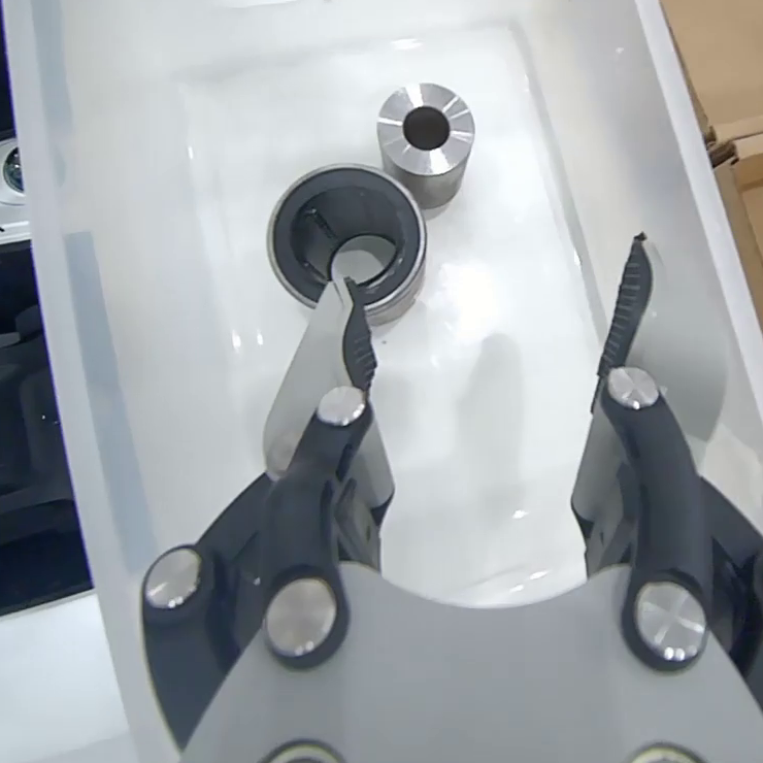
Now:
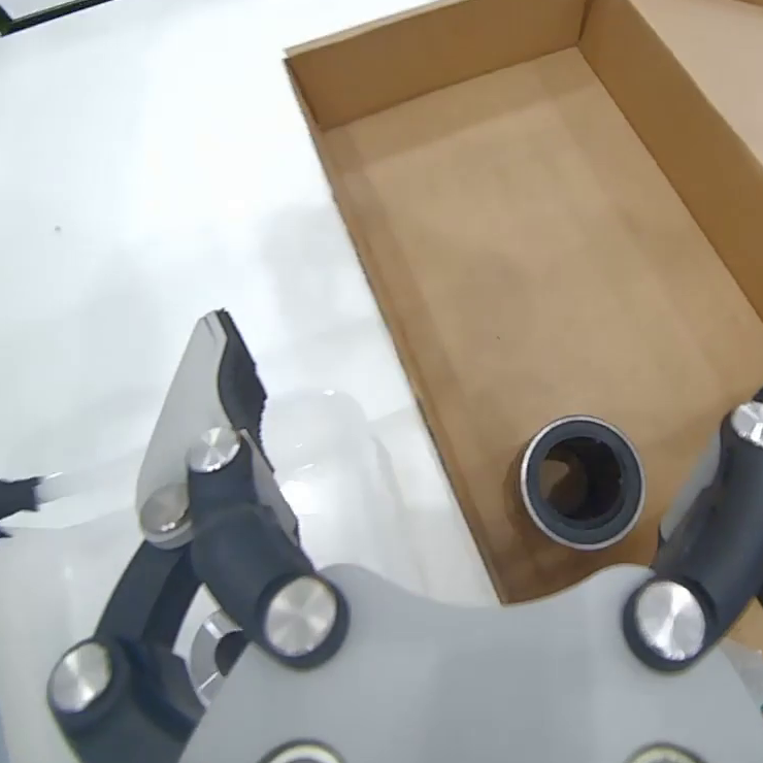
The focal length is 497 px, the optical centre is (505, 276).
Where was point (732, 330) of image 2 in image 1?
out of view
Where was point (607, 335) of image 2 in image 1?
out of view
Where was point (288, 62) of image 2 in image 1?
out of view
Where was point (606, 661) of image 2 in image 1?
on the gripper
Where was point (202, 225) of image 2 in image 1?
out of view
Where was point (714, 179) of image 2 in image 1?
out of view
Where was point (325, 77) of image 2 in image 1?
out of view
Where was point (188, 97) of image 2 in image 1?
out of view
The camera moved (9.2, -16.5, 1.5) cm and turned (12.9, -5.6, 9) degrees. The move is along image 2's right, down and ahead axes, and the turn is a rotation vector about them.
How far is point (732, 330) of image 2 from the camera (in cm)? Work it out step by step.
Same point in image 1: out of view, so can't triangulate
Estimated depth ≈ 29.1 cm
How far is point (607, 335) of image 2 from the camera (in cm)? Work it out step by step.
Same point in image 1: out of view, so can't triangulate
Estimated depth ≈ 28.9 cm
